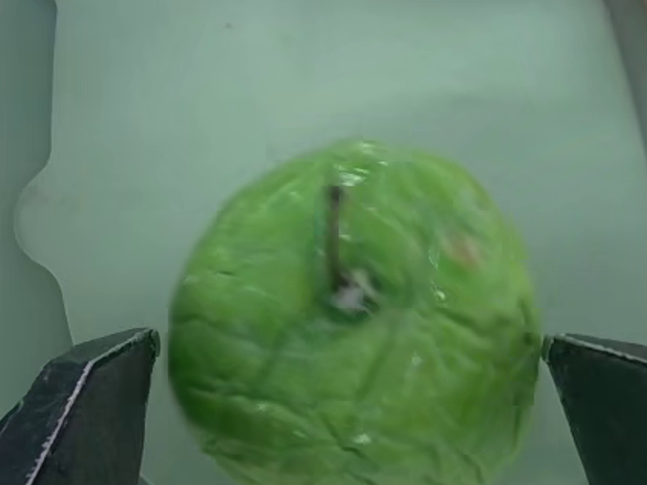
Please tell me the depth of the point at (298,346) as seen from the camera. A rough figure will do. Answer: 8 centimeters
The point at (63,372) and the point at (31,128): which of them is farther from the lens? Answer: the point at (31,128)
Checking: how far is the point at (562,339) from my camera right now? A rough figure will do. Answer: 9 centimeters
Where along the depth axis is the point at (3,470), counting from the camera? A rough figure will do. Answer: 6 centimeters
What's the 3D distance the point at (298,346) to the point at (627,25)? A rough figure will do. Answer: 14 centimeters
Report the depth value at the point at (627,25). A rough figure will do. Answer: 17 centimeters
